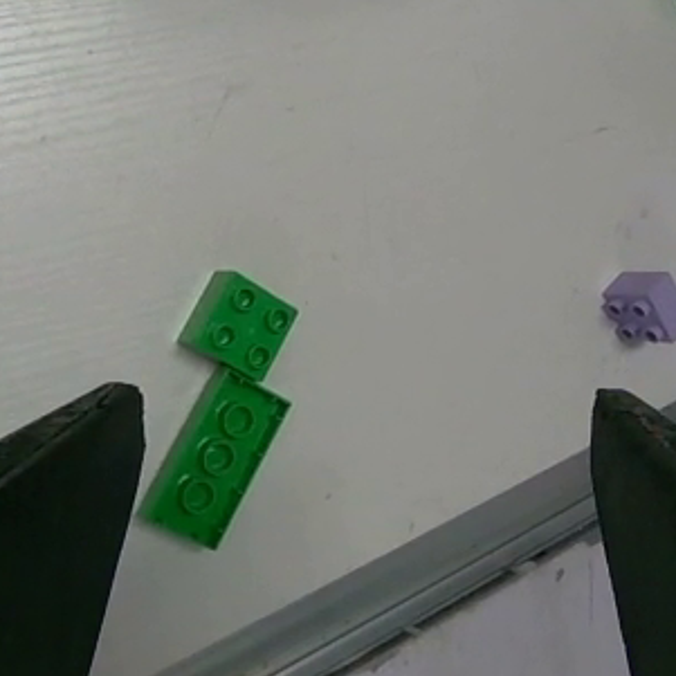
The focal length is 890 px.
Horizontally speaking, is the green lego @ 203,479 between the purple lego @ 647,308 and the right edge of the image?

no

Hooking the green lego @ 203,479 and towing it rightward across the picture would take it which way, away from the centre or toward the centre?

toward the centre

Say someone nudges the purple lego @ 647,308 straight away from the middle of the picture. Would it slide left or right?

right

